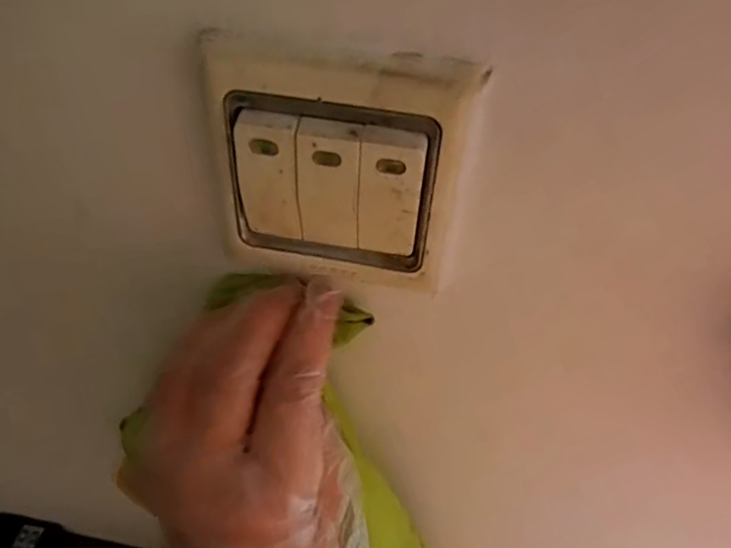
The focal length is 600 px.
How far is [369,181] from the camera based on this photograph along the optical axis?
0.613 feet

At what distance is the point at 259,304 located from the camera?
8.72 inches

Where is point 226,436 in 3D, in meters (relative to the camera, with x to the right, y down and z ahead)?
(-0.047, 0.055, 0.204)

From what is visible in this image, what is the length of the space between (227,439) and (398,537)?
5.57 inches

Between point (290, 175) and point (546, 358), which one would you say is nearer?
point (290, 175)

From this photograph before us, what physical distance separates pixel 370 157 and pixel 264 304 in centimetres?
7.3

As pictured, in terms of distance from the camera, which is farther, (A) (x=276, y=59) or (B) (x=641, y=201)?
(B) (x=641, y=201)

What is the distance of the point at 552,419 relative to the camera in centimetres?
38.7

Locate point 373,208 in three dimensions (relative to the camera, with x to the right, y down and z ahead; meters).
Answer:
(0.003, -0.021, 0.194)

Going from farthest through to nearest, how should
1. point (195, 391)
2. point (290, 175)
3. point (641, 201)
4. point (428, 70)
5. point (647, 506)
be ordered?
1. point (641, 201)
2. point (647, 506)
3. point (195, 391)
4. point (290, 175)
5. point (428, 70)

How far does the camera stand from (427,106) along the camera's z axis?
0.569 ft

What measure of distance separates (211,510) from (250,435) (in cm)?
2.7

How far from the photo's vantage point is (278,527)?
205 mm

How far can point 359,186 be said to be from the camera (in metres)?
0.19

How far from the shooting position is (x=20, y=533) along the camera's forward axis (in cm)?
45.3

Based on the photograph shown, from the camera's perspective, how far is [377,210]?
0.19 m

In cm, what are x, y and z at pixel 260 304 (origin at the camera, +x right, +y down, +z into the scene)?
(-3.9, 1.1, 22.2)

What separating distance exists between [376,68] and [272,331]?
0.10 m

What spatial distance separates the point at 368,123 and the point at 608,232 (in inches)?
18.05

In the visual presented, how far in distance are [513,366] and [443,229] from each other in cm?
22.8

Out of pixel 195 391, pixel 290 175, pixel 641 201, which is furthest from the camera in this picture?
pixel 641 201

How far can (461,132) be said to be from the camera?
176 mm

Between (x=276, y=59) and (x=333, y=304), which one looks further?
(x=333, y=304)
